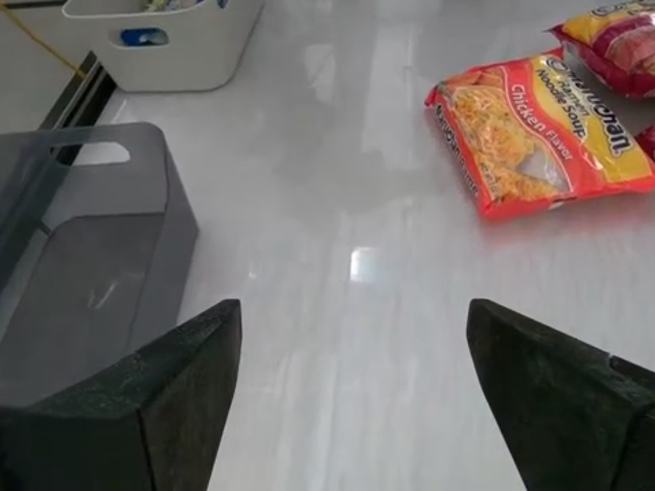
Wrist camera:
the spot at pixel (x=573, y=81) z distance from camera ... 32.6 cm
far object the spot at pixel (x=612, y=29) vs the spot at pixel (x=168, y=403) ... the spot at pixel (x=612, y=29)
depth at the spot at pixel (x=554, y=167) ... 29.0 cm
the spot at pixel (x=425, y=89) distance to camera ... 38.5 cm
the spot at pixel (x=97, y=308) depth ... 29.8 cm
depth reading for the spot at pixel (x=79, y=337) ... 28.7 cm
Distance (the spot at pixel (x=97, y=308), the spot at pixel (x=612, y=29)) ... 42.4 cm
